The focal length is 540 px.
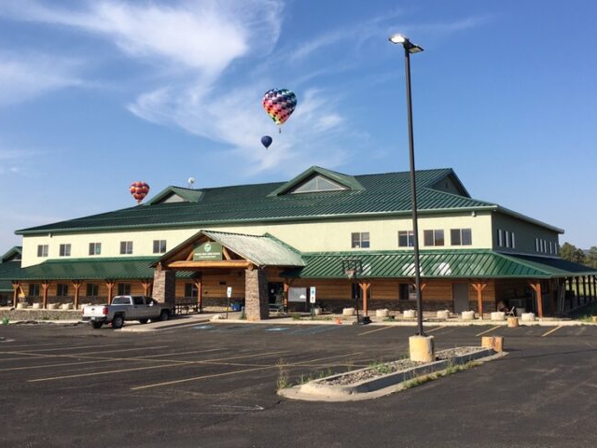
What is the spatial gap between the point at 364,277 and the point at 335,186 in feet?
46.7

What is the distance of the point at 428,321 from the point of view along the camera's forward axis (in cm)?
3422

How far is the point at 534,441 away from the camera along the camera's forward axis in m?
8.12

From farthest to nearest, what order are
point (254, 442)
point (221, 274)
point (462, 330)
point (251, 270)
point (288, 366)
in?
1. point (221, 274)
2. point (251, 270)
3. point (462, 330)
4. point (288, 366)
5. point (254, 442)

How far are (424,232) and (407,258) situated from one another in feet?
7.86

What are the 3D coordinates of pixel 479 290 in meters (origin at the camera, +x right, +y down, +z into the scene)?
(11.60, 4.27, 34.55)

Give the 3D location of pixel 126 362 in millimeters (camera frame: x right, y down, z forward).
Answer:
(-5644, 4544, 17805)

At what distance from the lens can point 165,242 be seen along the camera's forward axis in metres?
50.0

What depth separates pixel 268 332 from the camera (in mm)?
29480

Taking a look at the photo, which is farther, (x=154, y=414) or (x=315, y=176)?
(x=315, y=176)

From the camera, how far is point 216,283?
46299 millimetres

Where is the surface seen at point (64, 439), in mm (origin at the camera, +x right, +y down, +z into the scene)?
(-3663, 3371, 8518)

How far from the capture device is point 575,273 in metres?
41.9

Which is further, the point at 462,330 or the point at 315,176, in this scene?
the point at 315,176

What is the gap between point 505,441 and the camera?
8189 millimetres

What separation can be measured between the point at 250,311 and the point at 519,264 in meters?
18.0

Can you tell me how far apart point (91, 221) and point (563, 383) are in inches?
2035

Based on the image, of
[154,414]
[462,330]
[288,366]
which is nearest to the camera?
[154,414]

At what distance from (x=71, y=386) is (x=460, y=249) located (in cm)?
3062

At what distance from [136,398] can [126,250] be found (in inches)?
1652

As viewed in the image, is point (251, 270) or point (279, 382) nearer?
point (279, 382)

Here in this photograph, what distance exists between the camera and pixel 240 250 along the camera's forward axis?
123 feet

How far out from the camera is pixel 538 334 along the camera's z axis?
25.7 meters
